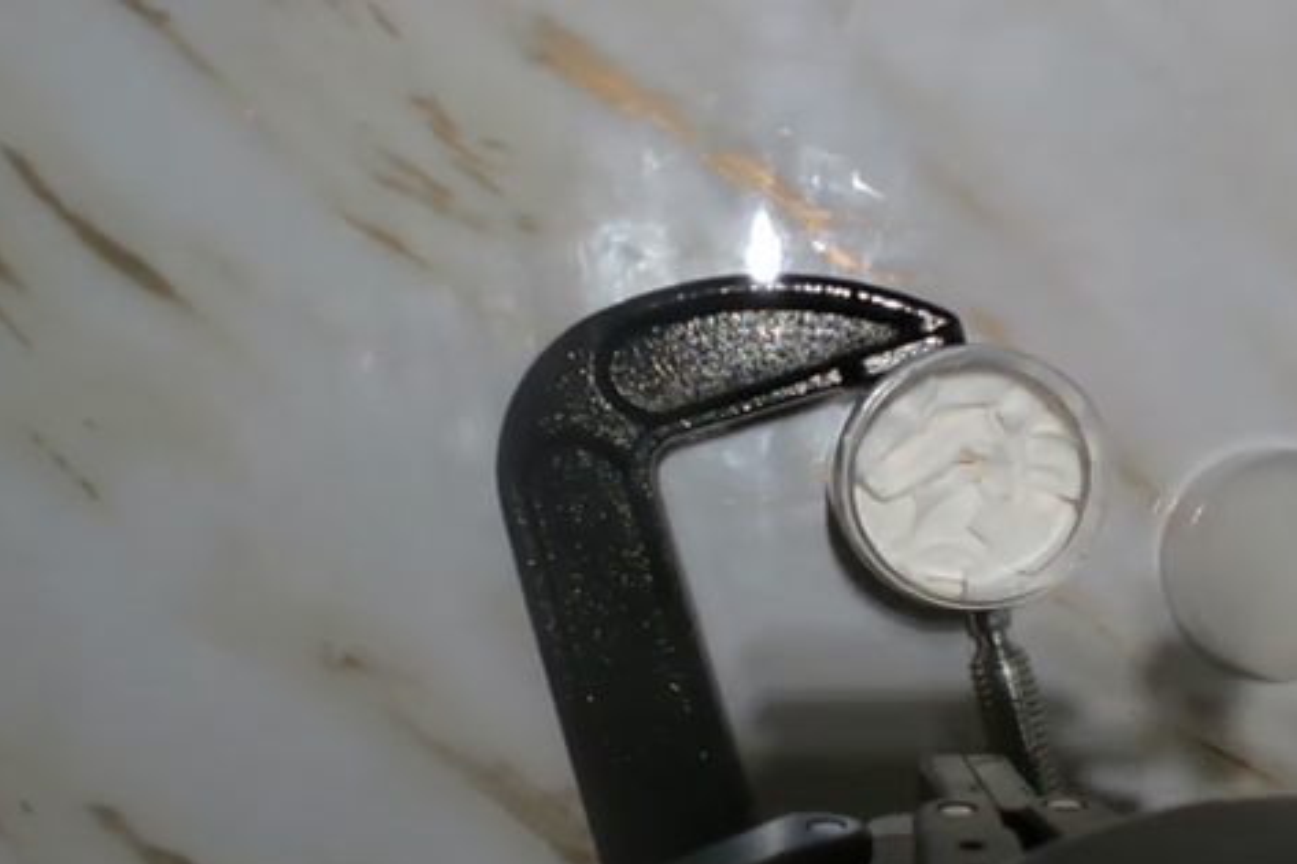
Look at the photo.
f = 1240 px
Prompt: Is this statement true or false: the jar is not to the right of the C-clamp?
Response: false

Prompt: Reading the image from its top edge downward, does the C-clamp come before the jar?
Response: no

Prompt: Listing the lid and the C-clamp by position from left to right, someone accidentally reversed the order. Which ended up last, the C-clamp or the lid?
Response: the C-clamp

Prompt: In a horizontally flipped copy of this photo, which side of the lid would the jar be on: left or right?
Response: right

